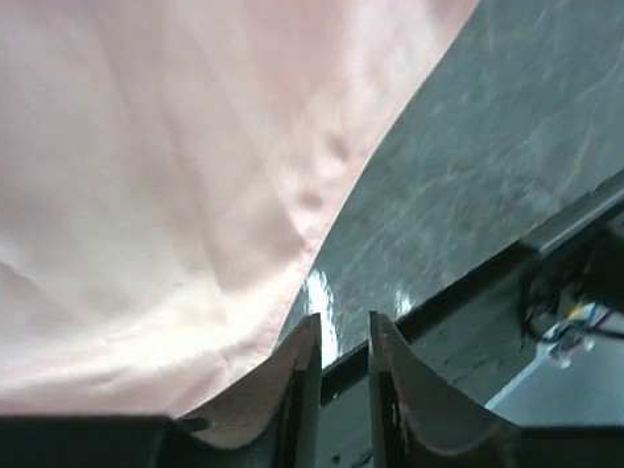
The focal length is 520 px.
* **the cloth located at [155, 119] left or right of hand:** left
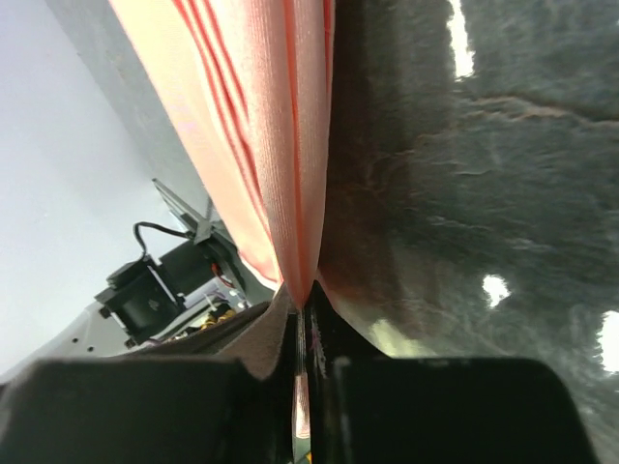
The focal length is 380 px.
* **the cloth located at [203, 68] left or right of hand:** left
